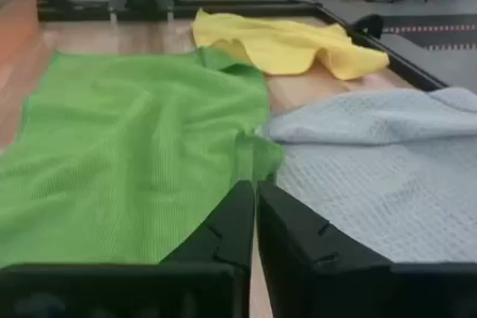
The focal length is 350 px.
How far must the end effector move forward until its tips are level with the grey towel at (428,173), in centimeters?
Still 18.2 centimetres.
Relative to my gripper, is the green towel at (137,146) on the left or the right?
I'd say left.
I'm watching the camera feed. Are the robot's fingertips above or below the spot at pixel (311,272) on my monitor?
The robot's fingertips appear above the spot at pixel (311,272) in the camera image.
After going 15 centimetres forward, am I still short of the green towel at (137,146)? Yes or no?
yes
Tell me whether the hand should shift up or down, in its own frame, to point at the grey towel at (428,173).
For pointing at the grey towel at (428,173), the required vertical shift in the tool frame is down.
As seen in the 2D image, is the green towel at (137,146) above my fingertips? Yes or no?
Yes.
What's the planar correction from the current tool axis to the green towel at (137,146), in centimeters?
Shift 9.1 centimetres to the left and 7.4 centimetres down.
